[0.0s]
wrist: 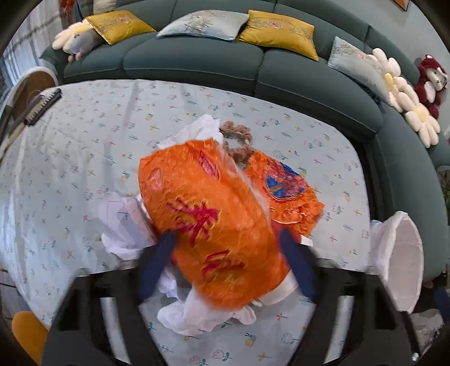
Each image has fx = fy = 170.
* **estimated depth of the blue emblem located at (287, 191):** 23 cm
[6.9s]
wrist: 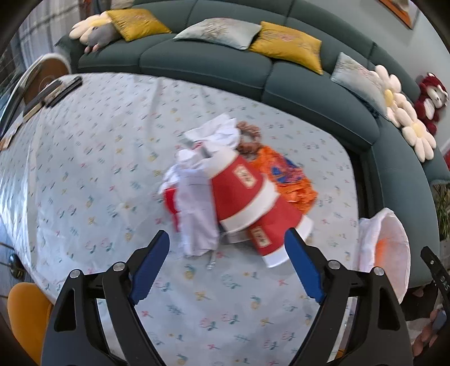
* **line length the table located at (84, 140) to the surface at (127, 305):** 37 cm
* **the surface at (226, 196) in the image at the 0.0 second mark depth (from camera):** 11 cm
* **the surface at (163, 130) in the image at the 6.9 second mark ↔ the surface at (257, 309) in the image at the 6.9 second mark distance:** 34 cm
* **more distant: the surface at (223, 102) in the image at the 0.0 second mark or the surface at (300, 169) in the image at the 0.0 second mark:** The surface at (223, 102) in the image at the 0.0 second mark
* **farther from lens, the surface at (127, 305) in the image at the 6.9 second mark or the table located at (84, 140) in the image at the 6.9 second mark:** The table located at (84, 140) in the image at the 6.9 second mark
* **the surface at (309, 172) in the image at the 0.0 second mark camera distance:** 27 cm
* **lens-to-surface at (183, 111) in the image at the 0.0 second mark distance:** 31 cm
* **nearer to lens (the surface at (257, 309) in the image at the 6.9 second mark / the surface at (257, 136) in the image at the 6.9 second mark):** The surface at (257, 309) in the image at the 6.9 second mark
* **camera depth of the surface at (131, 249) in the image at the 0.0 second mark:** 13 cm
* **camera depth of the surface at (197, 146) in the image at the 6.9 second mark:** 25 cm
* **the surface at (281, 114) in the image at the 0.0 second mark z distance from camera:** 33 cm
